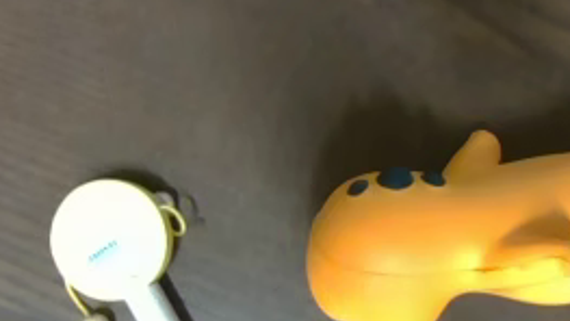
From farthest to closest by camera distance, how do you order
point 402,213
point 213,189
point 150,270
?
point 213,189, point 150,270, point 402,213

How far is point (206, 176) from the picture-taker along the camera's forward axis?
1.052ft

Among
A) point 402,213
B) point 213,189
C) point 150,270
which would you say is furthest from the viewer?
point 213,189

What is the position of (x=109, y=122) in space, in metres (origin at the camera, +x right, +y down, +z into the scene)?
(-0.075, -0.016, 0.326)

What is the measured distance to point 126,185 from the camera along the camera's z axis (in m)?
0.30

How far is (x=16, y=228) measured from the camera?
31.9cm

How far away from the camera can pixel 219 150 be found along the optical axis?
32.2 cm

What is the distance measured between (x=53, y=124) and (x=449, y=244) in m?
0.18

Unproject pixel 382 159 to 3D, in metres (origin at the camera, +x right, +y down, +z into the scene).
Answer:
(0.045, 0.000, 0.319)

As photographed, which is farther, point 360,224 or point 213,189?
point 213,189

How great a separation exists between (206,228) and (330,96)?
8.1 cm

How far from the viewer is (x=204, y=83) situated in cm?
32.8

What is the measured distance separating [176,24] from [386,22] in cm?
9.5

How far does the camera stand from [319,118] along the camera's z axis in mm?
324

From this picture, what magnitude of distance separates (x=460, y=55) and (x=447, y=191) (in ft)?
0.32

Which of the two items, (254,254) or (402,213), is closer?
(402,213)

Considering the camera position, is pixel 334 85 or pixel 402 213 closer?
pixel 402 213

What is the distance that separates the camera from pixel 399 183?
256mm

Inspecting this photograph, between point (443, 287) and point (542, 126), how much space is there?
11.2 centimetres

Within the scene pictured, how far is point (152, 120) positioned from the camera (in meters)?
0.33

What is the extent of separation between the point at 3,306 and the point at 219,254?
93mm

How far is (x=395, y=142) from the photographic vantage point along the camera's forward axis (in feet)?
1.05

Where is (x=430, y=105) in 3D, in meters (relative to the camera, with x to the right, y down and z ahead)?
(0.067, -0.025, 0.323)
